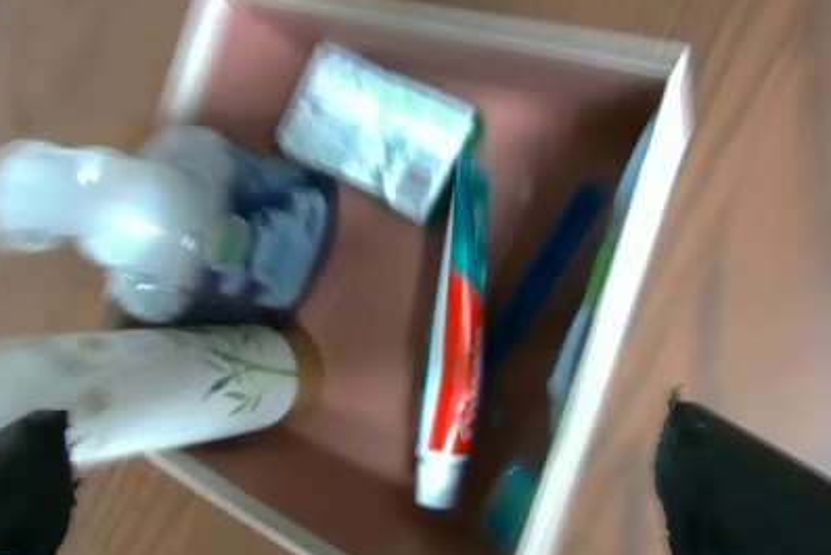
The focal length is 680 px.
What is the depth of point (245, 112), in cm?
32.5
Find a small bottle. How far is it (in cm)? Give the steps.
Pixel: (199, 218)
Edges: (119, 302), (188, 126)
Apparent size = sqrt((188 - 119)**2 + (302 - 126)**2) = 189 px
Actual size ~ 7.5 cm
Depth = focal length * actual size / apparent size = 680 * 7.5 / 189 = 27.0 cm
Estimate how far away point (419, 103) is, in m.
0.305
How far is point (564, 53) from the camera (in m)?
0.221
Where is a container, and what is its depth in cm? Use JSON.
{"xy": [585, 120], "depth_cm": 29.3}
